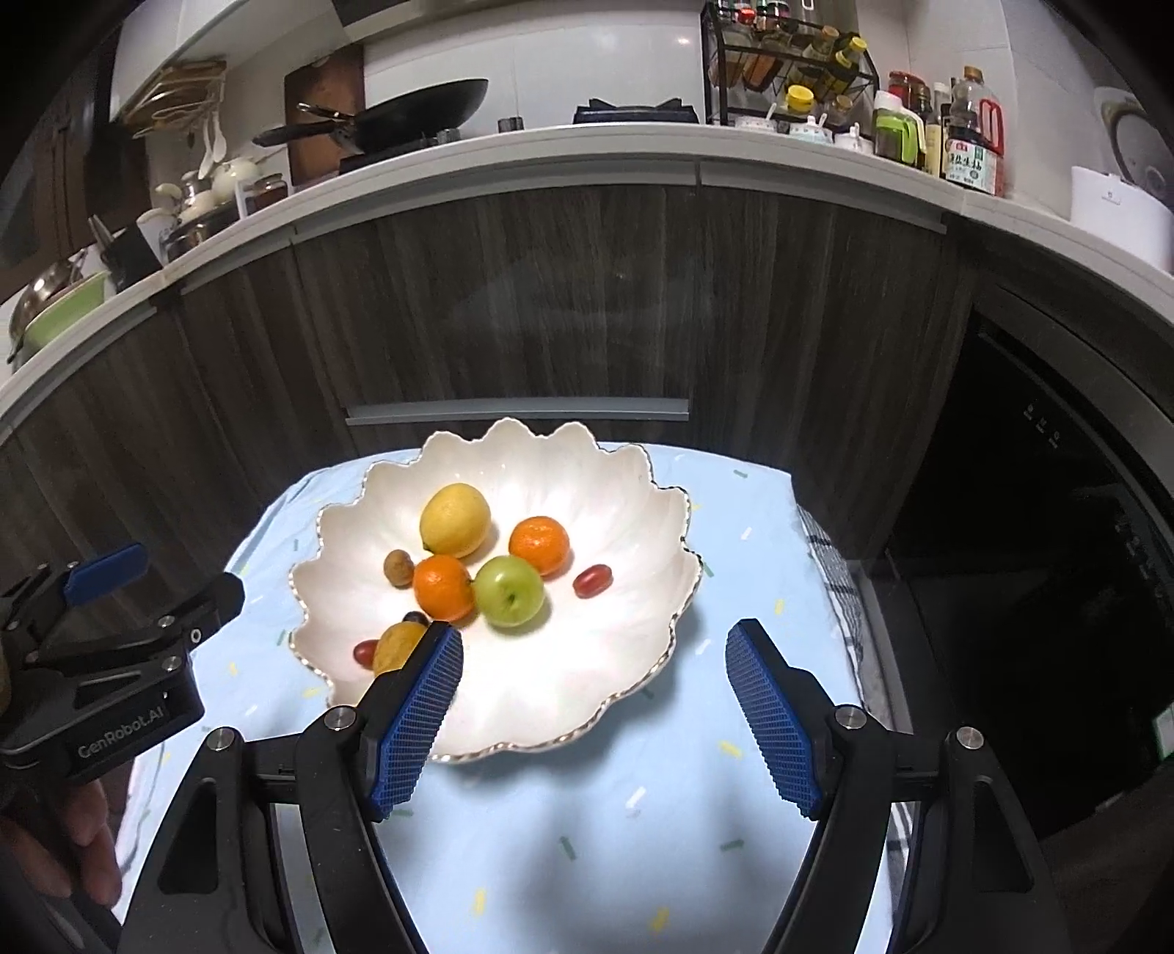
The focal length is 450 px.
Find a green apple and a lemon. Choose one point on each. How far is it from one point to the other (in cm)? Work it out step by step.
Green apple: at (511, 590), depth ≈ 28.3 cm
Lemon: at (456, 519), depth ≈ 32.6 cm
Difference in the image plane ≈ 6.6 cm
Depth difference = 32.6 - 28.3 = 4.3 cm
Distance = sqrt(difference in the image plane^2 + depth difference^2) = sqrt(6.6^2 + 4.3^2) = 7.9 cm
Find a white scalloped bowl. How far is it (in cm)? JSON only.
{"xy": [589, 676], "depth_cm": 27.2}
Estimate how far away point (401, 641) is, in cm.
25.4
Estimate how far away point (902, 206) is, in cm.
38.2
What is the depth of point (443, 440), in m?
0.378
